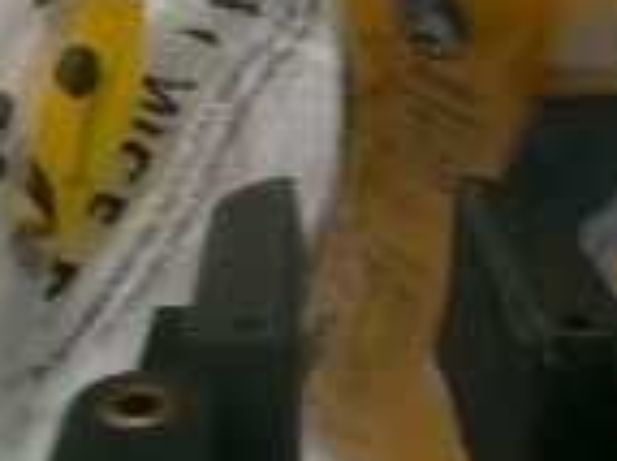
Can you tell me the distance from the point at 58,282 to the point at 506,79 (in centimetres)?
13.7

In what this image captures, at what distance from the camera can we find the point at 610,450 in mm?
78

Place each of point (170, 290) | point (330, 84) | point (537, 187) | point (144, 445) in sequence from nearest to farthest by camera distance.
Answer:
1. point (144, 445)
2. point (537, 187)
3. point (170, 290)
4. point (330, 84)

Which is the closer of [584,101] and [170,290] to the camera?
[584,101]

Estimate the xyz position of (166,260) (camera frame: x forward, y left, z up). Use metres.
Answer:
(0.218, 0.033, -0.007)

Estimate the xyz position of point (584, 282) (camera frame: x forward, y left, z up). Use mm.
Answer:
(84, -25, -5)

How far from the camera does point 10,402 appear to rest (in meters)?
0.195

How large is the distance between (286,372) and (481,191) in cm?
4.7

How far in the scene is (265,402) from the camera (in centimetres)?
7.6

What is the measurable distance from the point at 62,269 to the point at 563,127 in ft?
0.451

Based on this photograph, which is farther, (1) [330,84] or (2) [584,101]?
(1) [330,84]

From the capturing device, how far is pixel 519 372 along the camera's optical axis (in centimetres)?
8.0

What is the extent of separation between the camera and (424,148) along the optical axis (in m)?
0.123

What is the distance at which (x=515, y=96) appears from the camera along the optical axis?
107mm

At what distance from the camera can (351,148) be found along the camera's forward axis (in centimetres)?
13.7

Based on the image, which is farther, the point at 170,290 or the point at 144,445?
the point at 170,290

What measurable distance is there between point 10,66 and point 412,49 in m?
0.108

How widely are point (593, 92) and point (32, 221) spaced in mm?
130

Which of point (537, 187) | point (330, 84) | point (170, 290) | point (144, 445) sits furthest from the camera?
point (330, 84)

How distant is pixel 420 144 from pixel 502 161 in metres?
0.013

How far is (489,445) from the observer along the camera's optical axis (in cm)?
8.8

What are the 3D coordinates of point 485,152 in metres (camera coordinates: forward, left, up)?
(0.115, -0.021, 0.010)

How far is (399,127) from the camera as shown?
0.123m
